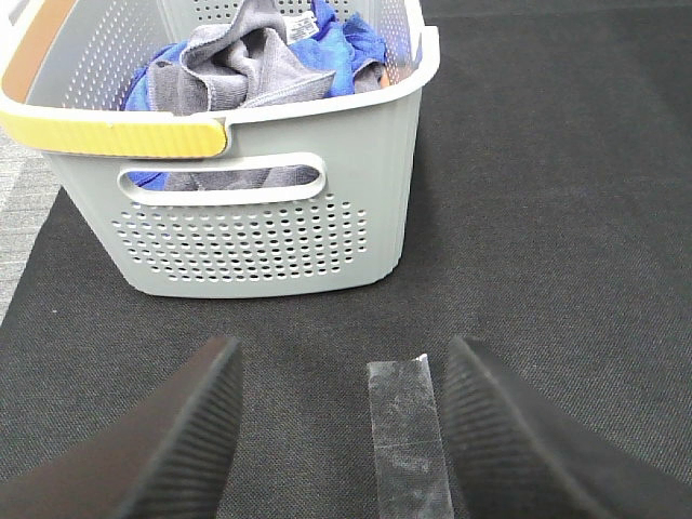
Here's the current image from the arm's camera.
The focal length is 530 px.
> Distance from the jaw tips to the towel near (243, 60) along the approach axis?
32.2 centimeters
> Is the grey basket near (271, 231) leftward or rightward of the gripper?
left
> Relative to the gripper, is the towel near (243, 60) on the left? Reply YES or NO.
YES
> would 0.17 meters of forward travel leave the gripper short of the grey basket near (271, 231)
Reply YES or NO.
YES
